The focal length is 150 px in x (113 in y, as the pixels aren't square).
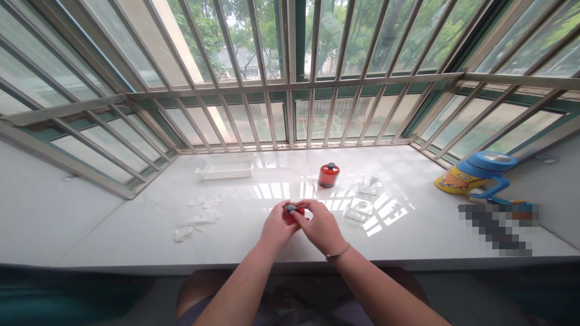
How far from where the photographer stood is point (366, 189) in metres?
0.618

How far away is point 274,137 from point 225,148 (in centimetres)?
31.2

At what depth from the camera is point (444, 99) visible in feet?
2.289

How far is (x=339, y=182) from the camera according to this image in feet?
4.285

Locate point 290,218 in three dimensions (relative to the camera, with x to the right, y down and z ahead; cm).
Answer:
(0.2, 21.1, 42.7)

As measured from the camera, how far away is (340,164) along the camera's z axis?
1.036m

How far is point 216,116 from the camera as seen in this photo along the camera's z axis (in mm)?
2044

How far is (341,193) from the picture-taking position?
1378 millimetres

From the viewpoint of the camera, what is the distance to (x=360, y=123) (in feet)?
21.202

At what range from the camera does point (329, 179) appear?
0.587m

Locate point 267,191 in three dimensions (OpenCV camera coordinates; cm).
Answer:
(-20.3, 33.1, 129.0)

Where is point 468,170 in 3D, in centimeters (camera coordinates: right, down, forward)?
(59.6, 3.2, 51.5)

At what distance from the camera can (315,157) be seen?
3.089 ft
